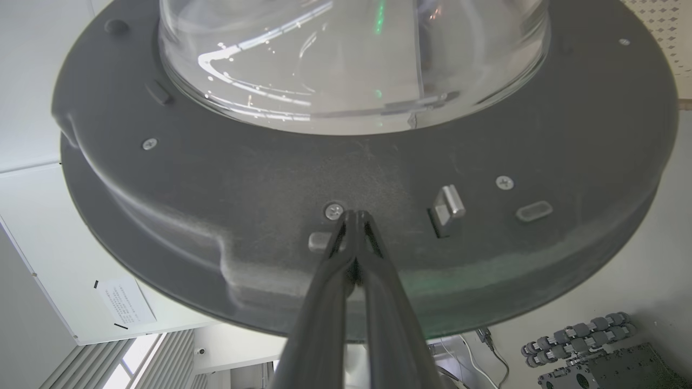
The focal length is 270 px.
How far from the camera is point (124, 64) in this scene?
18.1cm

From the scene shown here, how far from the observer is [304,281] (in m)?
0.111

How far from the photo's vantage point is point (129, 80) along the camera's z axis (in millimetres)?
175
